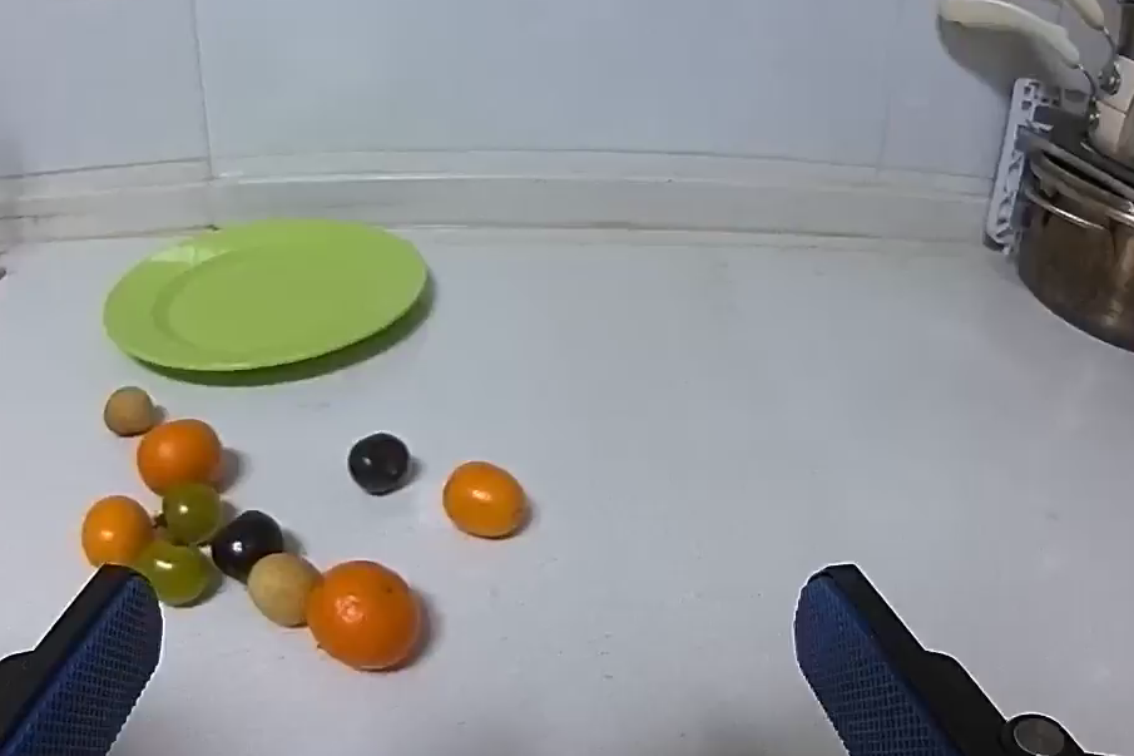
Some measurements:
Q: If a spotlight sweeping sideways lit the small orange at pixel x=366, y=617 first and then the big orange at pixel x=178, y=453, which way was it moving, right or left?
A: left
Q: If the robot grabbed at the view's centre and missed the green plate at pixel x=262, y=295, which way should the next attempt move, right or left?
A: left
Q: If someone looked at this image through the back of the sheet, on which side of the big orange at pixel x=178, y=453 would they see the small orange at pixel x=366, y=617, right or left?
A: left
